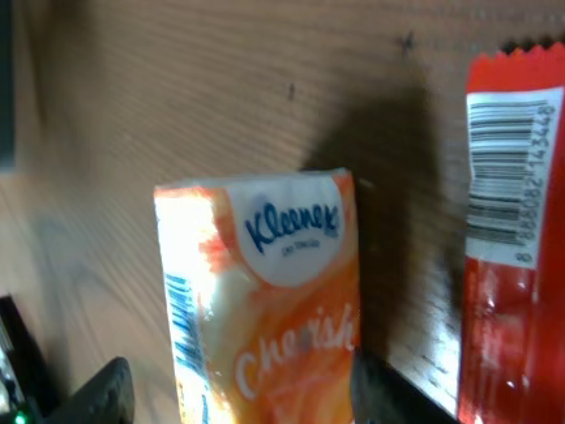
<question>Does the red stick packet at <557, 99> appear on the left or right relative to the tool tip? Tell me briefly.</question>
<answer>From what I can see, right.</answer>
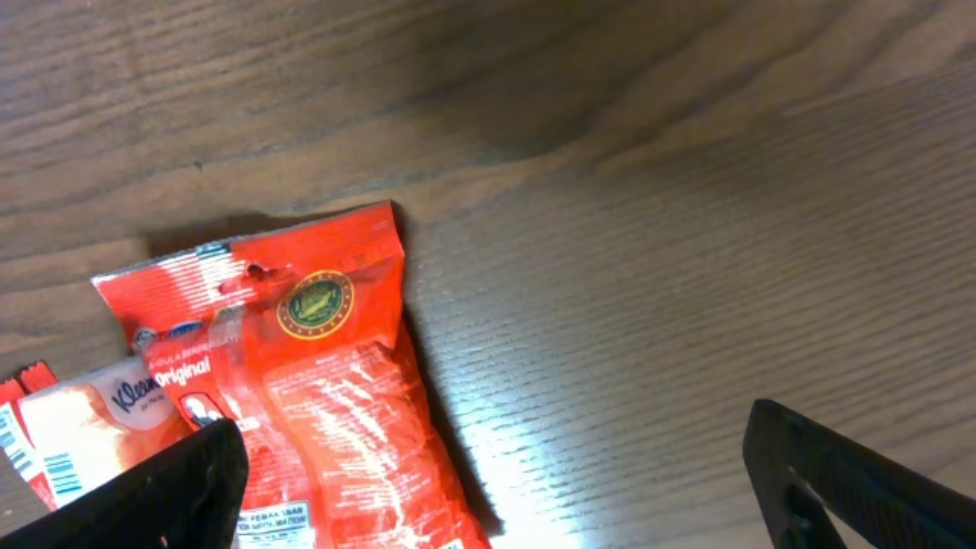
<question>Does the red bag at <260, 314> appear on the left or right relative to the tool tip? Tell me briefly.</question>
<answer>From what I can see, left.</answer>
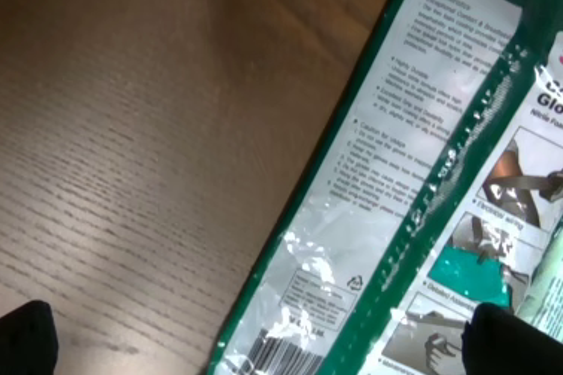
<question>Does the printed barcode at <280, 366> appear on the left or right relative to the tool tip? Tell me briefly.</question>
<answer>From what I can see, right.</answer>
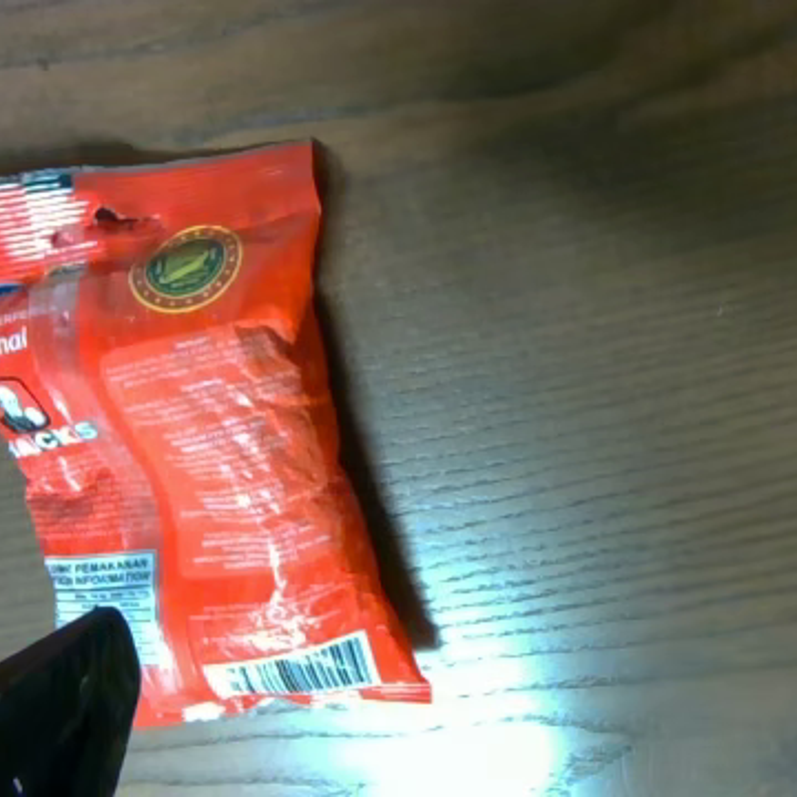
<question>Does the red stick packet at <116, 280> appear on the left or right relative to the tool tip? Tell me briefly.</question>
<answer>From what I can see, left.</answer>
